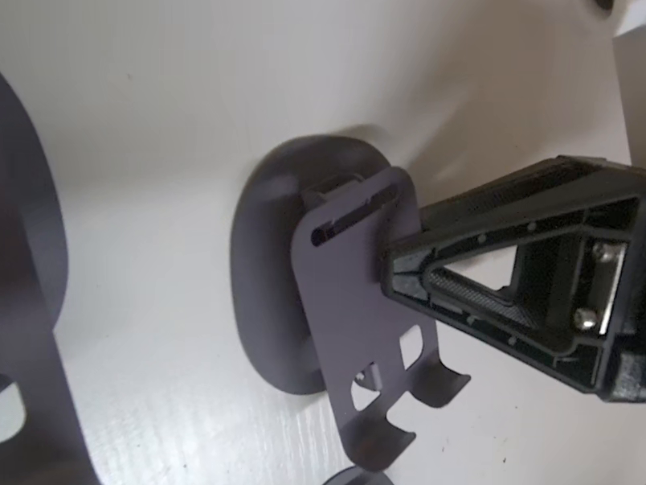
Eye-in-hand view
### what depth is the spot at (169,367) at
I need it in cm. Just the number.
15.5

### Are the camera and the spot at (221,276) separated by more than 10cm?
Yes

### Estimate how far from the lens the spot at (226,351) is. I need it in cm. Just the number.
16.6

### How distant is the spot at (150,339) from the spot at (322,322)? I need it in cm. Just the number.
5.4

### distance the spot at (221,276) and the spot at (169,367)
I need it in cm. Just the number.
2.9

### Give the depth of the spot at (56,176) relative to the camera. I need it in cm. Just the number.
13.2

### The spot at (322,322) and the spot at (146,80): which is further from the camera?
spot at (322,322)

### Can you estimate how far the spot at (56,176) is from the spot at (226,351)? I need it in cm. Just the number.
6.5

